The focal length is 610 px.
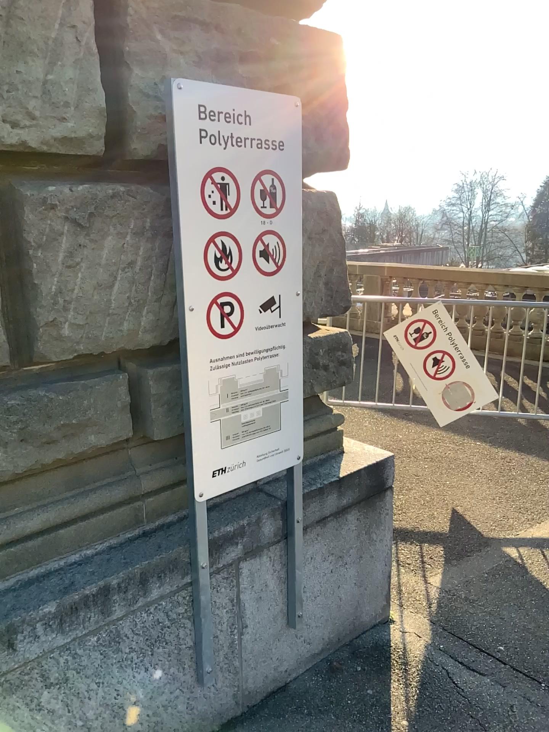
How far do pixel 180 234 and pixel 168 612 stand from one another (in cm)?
110

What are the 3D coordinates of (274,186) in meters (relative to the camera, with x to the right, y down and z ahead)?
(0.00, -0.49, 1.72)

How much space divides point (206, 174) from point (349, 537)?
4.60ft

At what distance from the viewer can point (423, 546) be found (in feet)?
10.3

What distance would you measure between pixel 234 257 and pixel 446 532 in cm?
228

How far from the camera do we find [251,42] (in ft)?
5.86

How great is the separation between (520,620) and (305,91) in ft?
7.35

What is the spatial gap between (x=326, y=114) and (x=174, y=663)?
181 centimetres

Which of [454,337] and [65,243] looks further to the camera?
[454,337]

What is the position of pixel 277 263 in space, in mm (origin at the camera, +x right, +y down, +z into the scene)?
(12, -278, 1780)

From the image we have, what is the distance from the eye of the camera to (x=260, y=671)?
6.72 ft

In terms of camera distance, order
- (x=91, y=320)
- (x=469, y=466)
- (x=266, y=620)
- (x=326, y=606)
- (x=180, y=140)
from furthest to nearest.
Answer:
(x=469, y=466)
(x=326, y=606)
(x=266, y=620)
(x=91, y=320)
(x=180, y=140)

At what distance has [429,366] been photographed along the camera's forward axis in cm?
438

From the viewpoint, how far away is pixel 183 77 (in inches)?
66.4

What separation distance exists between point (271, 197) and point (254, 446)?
28.6 inches

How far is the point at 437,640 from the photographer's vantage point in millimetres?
2395

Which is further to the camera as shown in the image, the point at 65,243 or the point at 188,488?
the point at 188,488

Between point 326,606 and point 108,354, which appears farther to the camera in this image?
point 326,606

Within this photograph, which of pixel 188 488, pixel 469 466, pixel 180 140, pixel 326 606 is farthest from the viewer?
pixel 469 466

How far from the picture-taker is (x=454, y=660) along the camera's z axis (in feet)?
7.51

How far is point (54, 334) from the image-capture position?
61.1 inches

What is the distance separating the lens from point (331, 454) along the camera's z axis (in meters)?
2.31

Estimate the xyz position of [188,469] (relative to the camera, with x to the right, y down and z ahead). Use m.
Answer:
(-0.24, 0.31, 1.69)
